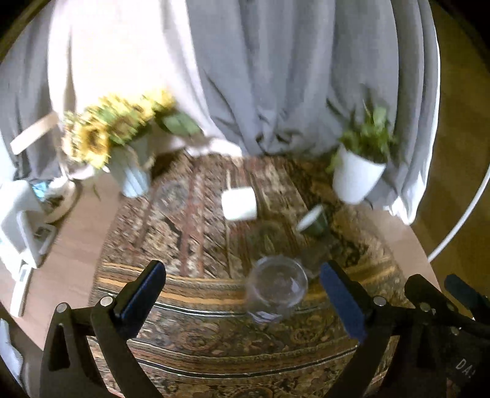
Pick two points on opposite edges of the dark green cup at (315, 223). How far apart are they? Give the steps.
Real size ≈ 6.2 cm
Opposite edges: (304, 235), (326, 213)
Apparent size = √((326 - 304)² + (235 - 213)²) = 31 px
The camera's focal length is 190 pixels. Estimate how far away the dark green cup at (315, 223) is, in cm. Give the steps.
Distance from the camera = focal length × real size / apparent size = 190 × 6.2 / 31 = 38.0 cm
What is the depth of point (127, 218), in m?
0.392
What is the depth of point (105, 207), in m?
0.414
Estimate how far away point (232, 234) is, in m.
0.385
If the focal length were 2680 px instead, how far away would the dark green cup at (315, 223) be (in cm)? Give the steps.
Distance from the camera = focal length × real size / apparent size = 2680 × 6.2 / 31 = 536.0 cm
